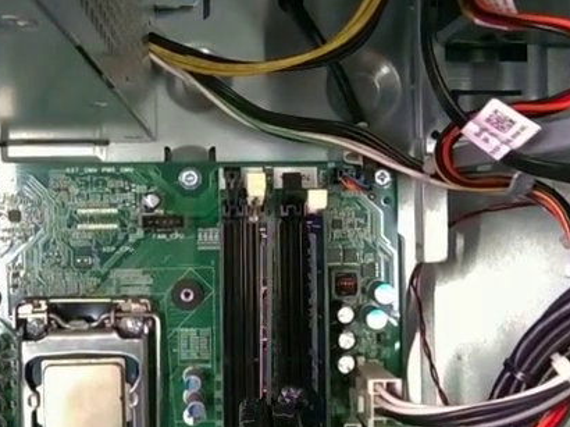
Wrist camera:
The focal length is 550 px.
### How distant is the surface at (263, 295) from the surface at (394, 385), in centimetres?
5.4 cm.

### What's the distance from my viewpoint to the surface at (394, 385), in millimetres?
192 mm.

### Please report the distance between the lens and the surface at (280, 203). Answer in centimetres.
20.0 cm.

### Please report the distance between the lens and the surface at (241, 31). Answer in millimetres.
218 mm.

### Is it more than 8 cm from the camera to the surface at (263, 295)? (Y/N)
Y.

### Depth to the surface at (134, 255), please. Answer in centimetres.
20.2 cm.

